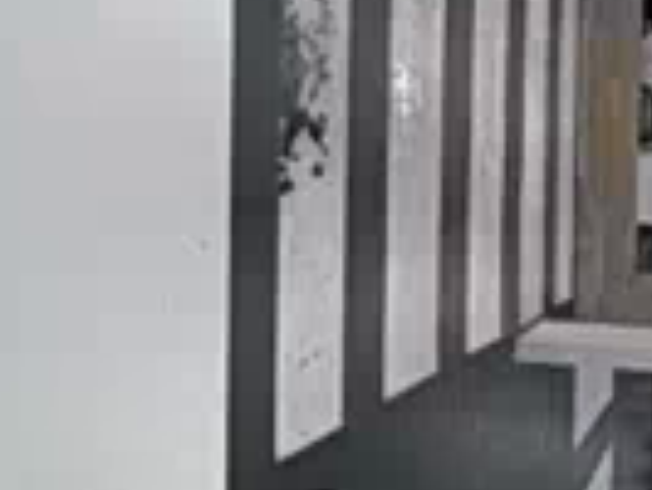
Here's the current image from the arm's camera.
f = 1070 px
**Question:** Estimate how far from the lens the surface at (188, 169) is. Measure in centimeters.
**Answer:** 63 cm

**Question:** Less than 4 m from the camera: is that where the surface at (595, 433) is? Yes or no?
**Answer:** no

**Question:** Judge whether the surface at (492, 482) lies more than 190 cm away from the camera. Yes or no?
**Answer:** yes

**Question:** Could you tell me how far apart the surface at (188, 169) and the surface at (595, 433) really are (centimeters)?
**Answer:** 733 cm

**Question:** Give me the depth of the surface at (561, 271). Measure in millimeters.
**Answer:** 5979 mm

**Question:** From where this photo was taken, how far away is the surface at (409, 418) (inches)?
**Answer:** 137 in

